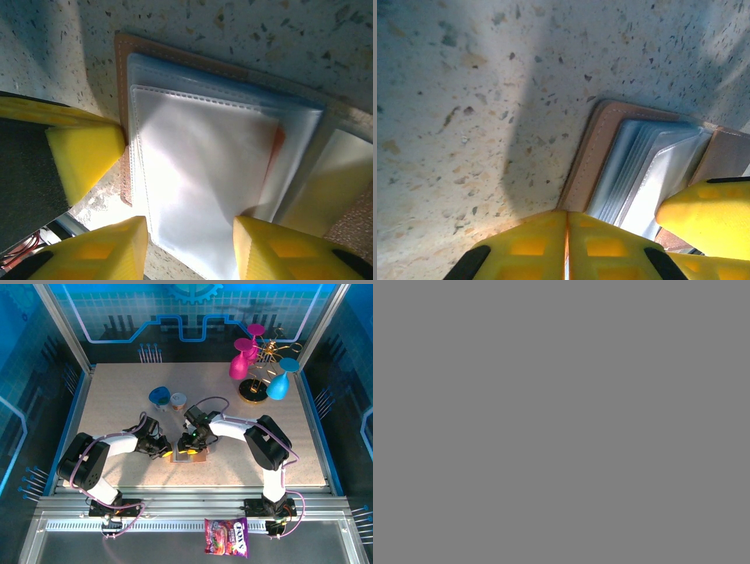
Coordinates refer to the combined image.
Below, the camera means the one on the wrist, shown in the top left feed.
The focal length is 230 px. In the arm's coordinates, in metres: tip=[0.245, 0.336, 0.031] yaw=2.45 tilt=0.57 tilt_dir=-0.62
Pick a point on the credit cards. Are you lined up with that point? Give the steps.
Credit cards: at (278, 145)
Going straight down, the gripper lands at: (203, 210)
Error right in the image ≈ 0.025 m
Error up in the image ≈ 0.039 m
Image right, in the arm's axes = (cos(yaw), sin(yaw)) = (cos(2.45), sin(2.45)) = (-0.770, 0.638)
Image up, in the arm's axes = (-sin(yaw), cos(yaw)) = (-0.638, -0.770)
Move = error right × image right + error up × image up = 0.025 × (-0.770, 0.638) + 0.039 × (-0.638, -0.770) = (-0.044, -0.014) m
Target = tip + move = (0.245, 0.336) + (-0.044, -0.014) = (0.201, 0.322) m
Distance to move = √((-0.044)² + (-0.014)²) = 0.046 m
Lined up (within 0.02 m)? 0.046 ≥ 0.02, so no
